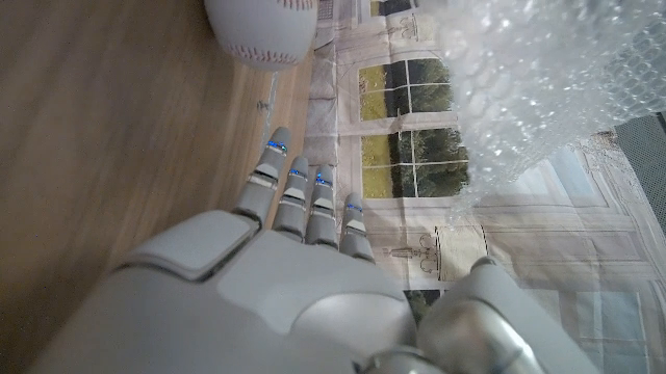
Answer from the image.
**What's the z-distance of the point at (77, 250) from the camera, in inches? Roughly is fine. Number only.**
4

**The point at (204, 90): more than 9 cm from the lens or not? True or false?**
true

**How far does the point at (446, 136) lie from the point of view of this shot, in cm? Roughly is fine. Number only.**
52

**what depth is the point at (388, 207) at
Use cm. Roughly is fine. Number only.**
51

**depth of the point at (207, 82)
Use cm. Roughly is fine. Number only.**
16

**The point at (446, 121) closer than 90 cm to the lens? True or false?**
true

